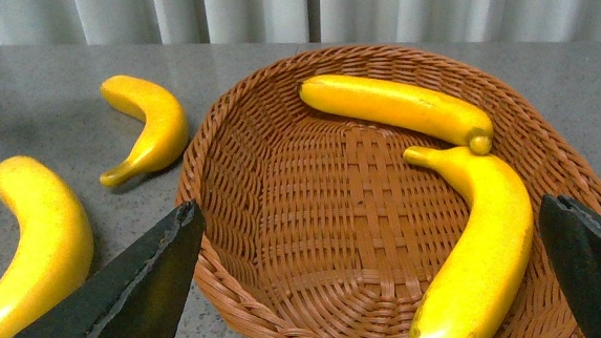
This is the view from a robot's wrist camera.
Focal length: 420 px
(1) The larger banana at (x=49, y=266) is the destination. Which way should the small banana at (x=434, y=113) be pushed: left or right?
Solution: left
(2) Along the horizontal axis of the image, is the wicker basket at (x=329, y=234) left or right of the larger banana at (x=49, y=266)?
Solution: right
(3) Relative to where the larger banana at (x=49, y=266) is, is the small banana at (x=434, y=113) closer to the lens or farther from it?
Solution: farther
